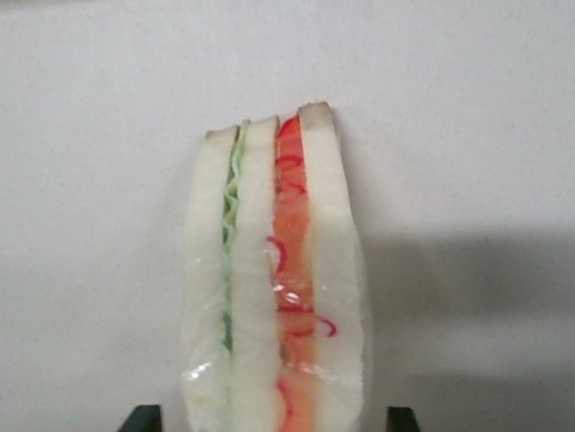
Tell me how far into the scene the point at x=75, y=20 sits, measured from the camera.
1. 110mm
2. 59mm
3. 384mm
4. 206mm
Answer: 4
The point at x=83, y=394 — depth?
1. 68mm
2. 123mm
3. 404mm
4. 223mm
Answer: 4
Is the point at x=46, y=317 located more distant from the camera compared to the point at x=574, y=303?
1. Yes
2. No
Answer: 1
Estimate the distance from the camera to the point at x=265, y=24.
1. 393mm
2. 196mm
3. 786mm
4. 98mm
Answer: 2
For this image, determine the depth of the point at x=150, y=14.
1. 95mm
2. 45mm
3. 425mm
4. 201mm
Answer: 4
